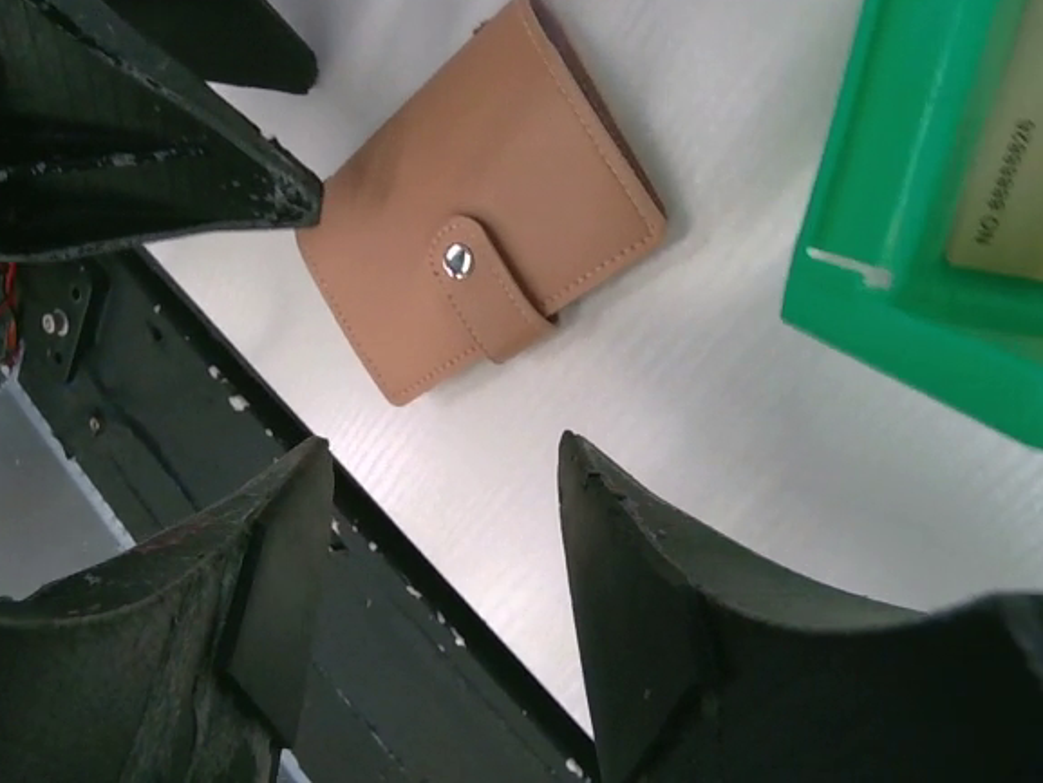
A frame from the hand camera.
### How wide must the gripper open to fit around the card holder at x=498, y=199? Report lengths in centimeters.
It's about 7.6 centimeters across.

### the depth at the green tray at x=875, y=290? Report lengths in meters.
Roughly 0.124 meters.

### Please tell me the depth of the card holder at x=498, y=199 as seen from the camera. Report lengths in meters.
Its depth is about 0.193 meters.

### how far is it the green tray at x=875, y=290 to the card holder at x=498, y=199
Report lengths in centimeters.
My estimate is 9.9 centimeters.

